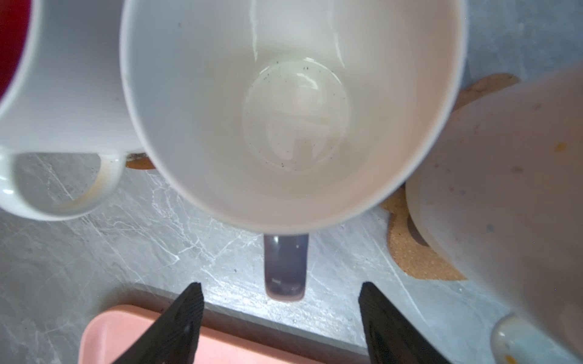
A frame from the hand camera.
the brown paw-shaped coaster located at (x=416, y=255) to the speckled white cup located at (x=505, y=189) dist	9.1 cm.
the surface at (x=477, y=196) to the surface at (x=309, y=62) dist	10.2 cm.
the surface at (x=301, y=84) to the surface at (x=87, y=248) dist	20.8 cm.
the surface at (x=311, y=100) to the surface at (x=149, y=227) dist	15.0 cm.
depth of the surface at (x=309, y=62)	12.3 cm.
